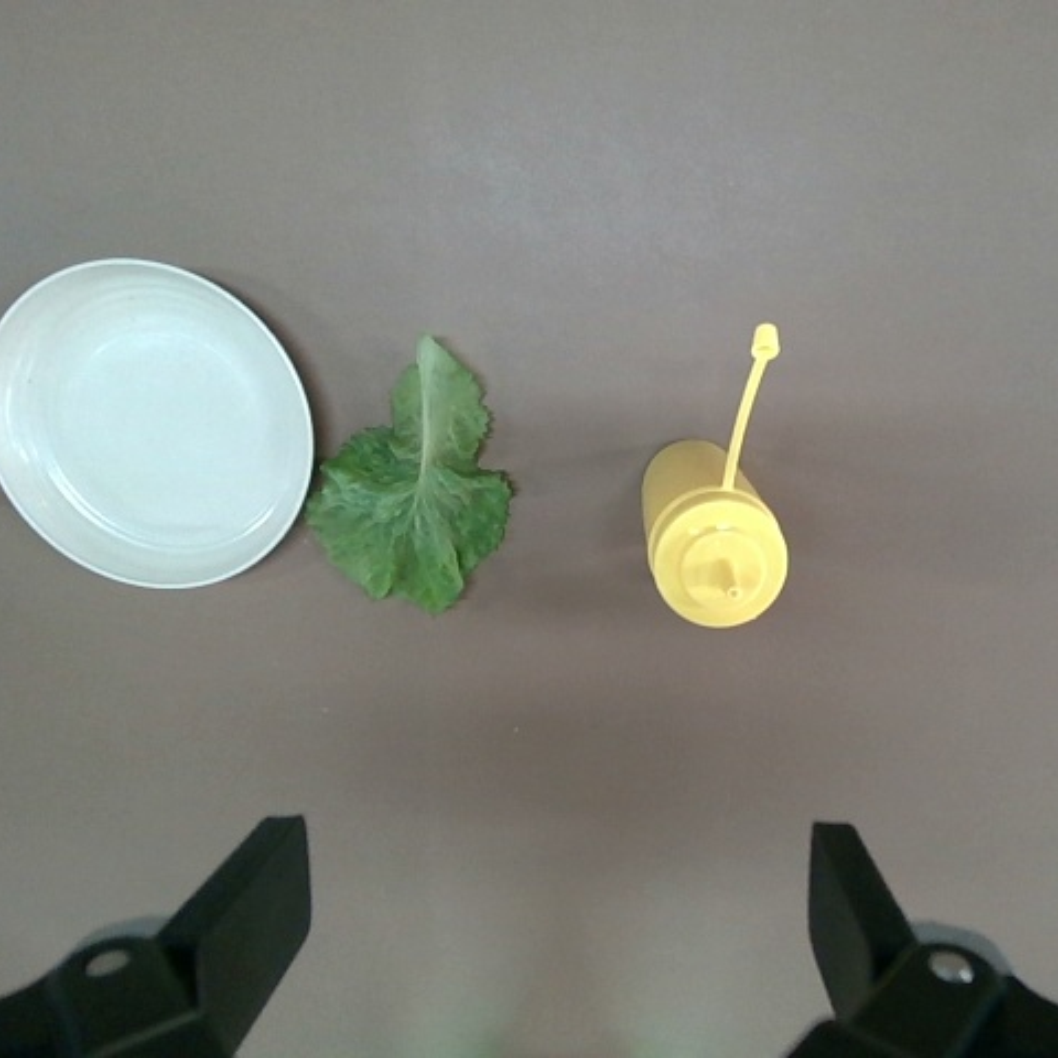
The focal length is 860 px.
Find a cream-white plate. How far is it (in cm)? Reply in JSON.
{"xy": [142, 406], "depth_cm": 52.4}
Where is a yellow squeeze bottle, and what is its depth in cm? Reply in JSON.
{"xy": [715, 538], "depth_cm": 38.2}
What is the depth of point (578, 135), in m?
0.494
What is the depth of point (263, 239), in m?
0.506
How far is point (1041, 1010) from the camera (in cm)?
10.4
